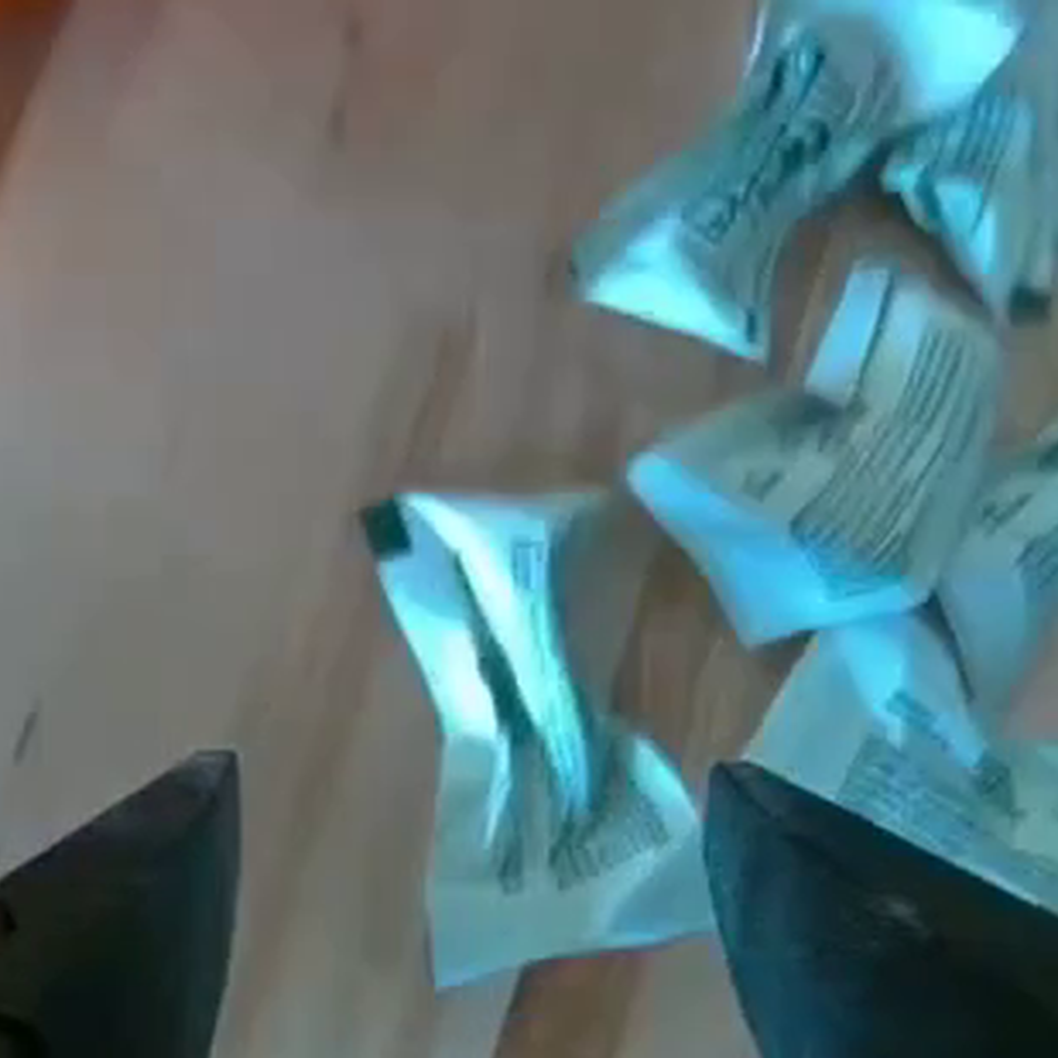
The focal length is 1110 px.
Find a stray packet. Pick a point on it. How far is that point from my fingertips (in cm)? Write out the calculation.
Where the fingertips would meet: pixel (490, 820), depth ≈ 11.0 cm
Stray packet: pixel (809, 491), depth ≈ 13.1 cm
Forward = object depth - fingertip depth = 13.1 - 11.0 = 2.1 cm
Right of the fingertips ≈ 4.0 cm
Down from the fingertips ≈ -3.5 cm
Total distance = sqrt(forward^2 + right^2 + down^2) = sqrt(2.1^2 + 4.0^2 + (-3.5)^2) = 5.7 cm
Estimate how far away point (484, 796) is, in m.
0.131
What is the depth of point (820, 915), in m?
0.085
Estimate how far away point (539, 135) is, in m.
0.138
